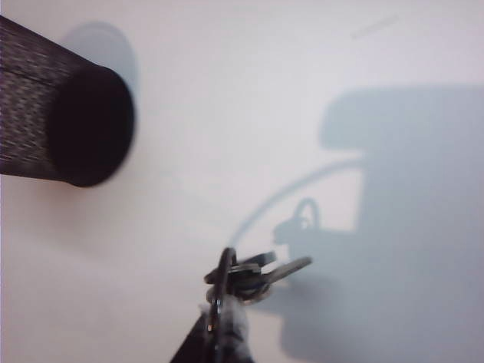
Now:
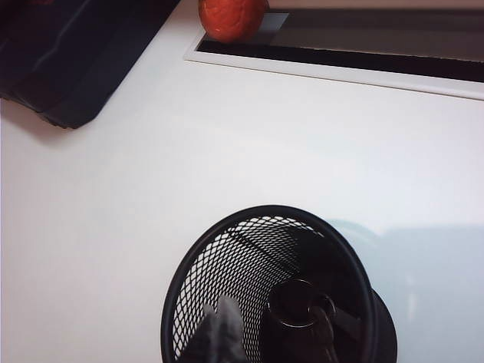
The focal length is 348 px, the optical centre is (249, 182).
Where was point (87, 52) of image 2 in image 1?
out of view
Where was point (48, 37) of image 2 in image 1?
out of view
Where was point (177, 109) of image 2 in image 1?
out of view
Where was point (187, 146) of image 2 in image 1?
out of view
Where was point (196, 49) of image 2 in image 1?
out of view
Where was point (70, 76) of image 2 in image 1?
out of view
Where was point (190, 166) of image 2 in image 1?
out of view
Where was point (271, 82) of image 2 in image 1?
out of view
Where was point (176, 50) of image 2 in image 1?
out of view
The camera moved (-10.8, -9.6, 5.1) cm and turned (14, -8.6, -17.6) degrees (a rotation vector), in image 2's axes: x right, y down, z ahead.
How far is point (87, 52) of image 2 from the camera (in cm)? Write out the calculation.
In image 1: out of view, so can't triangulate
Estimated depth ≈ 42.0 cm
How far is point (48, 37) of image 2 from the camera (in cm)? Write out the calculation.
In image 1: out of view, so can't triangulate
Estimated depth ≈ 40.7 cm
